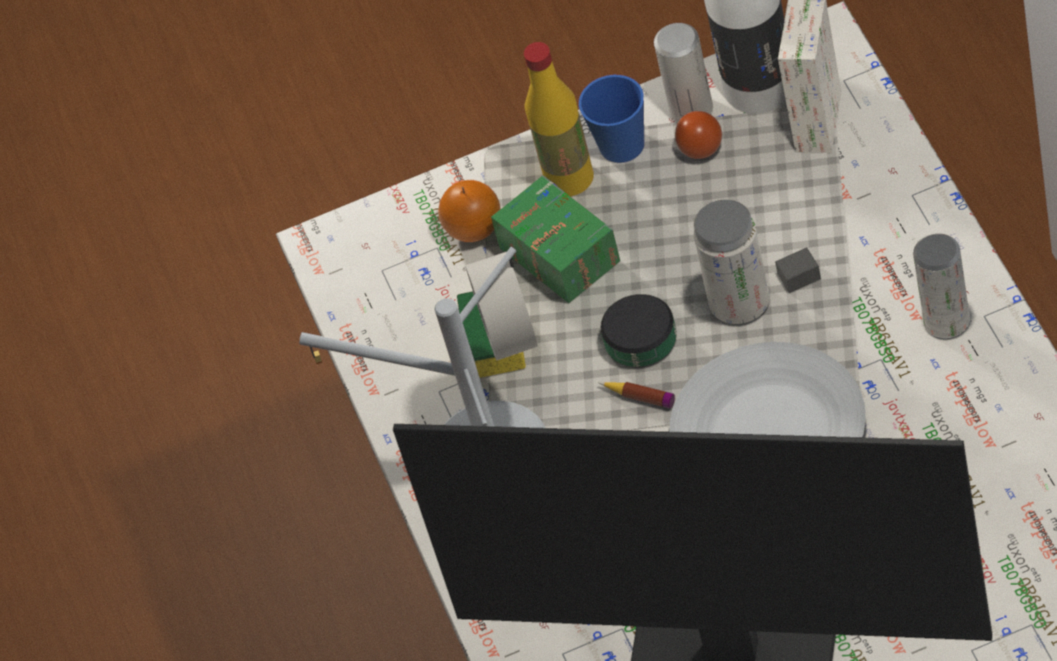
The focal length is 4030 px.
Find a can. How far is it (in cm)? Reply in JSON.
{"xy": [941, 285], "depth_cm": 449.9}
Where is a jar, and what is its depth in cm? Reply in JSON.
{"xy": [731, 261], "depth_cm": 454.4}
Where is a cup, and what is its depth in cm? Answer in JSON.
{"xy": [615, 116], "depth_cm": 483.3}
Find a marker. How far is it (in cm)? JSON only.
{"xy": [642, 393], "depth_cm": 458.7}
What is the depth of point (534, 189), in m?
4.735
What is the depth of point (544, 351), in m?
4.668
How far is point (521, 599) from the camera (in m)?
4.313
